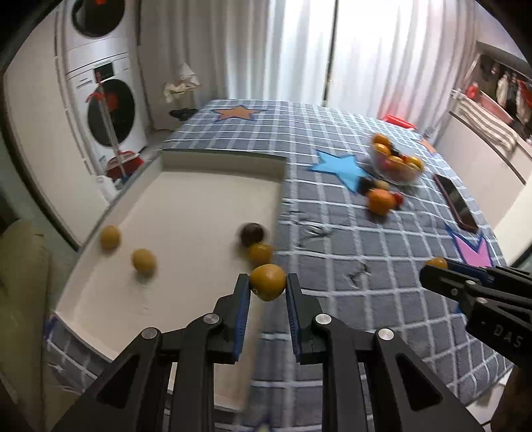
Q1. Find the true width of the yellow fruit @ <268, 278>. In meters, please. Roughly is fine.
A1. roughly 0.02 m

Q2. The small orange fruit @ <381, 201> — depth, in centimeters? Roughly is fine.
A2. roughly 24 cm

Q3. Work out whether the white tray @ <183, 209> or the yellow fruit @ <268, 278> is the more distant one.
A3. the white tray

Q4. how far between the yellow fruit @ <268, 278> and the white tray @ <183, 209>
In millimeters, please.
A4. roughly 181 mm

